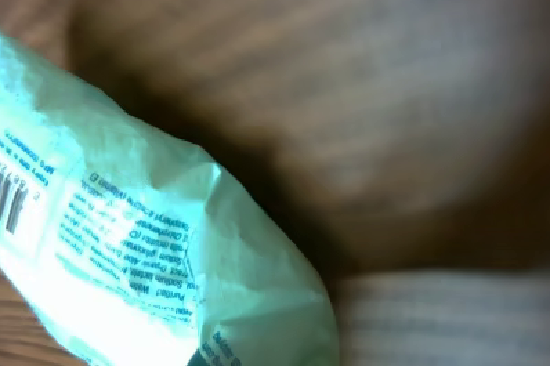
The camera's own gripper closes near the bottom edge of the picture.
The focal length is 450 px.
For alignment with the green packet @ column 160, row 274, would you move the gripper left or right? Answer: left
